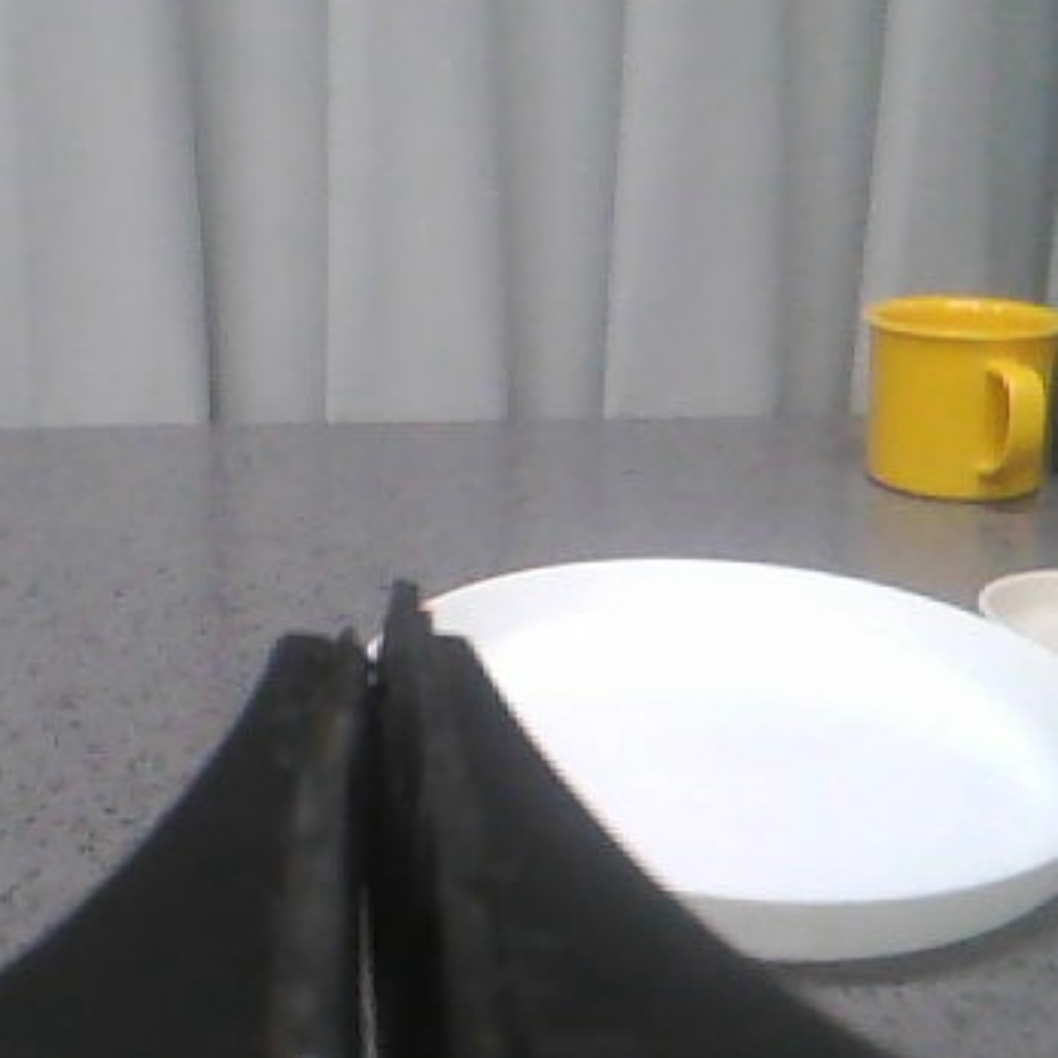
- If the gripper picked up the yellow mug at column 962, row 363, would it bring it closer to the camera or farther from the camera to place it at the white plate at column 846, row 764?
= closer
- Is the yellow mug at column 962, row 363 less than 0.037 m wide?
= no
- With the white plate at column 846, row 764 as the fixed target, is the yellow mug at column 962, row 363 moved down or up in the image?
= down
- left or right: which way should the yellow mug at column 962, row 363 move to be centred horizontally in the shot?
= left
